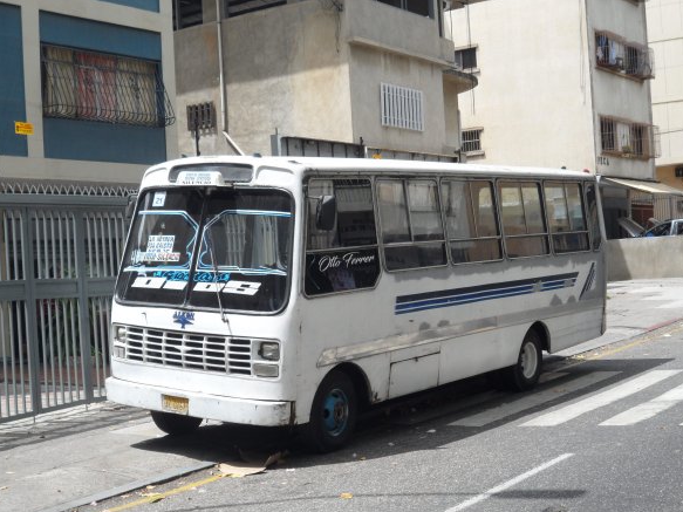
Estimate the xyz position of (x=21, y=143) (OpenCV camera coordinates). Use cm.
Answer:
(-550, -193, 1637)

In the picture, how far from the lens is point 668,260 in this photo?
101ft

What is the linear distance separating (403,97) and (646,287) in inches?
353

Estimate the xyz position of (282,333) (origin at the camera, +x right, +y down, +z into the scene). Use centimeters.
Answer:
(-51, 68, 837)

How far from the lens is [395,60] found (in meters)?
25.5

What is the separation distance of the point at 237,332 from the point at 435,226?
2928 millimetres

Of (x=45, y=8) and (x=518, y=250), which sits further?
(x=45, y=8)

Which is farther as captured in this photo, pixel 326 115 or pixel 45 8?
pixel 326 115

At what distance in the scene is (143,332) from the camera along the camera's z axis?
9200mm

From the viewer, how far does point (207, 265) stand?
29.4ft

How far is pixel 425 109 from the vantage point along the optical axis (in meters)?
26.7

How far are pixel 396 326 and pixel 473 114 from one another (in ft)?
96.2

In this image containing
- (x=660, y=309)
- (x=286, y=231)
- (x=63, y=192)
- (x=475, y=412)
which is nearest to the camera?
(x=286, y=231)

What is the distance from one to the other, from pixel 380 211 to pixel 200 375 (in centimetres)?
249

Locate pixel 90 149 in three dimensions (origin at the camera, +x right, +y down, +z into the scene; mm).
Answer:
(-4622, -1965, 17569)

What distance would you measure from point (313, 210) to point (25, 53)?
31.9ft

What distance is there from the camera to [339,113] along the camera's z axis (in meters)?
24.0

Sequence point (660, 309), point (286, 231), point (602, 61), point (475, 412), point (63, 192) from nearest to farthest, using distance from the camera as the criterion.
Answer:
point (286, 231) < point (475, 412) < point (63, 192) < point (660, 309) < point (602, 61)

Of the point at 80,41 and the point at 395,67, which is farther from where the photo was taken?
the point at 395,67

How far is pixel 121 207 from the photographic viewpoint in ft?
38.0

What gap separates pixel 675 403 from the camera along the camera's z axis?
10646 mm

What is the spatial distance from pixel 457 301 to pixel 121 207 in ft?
13.9

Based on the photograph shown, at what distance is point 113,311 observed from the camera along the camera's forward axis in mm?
9588
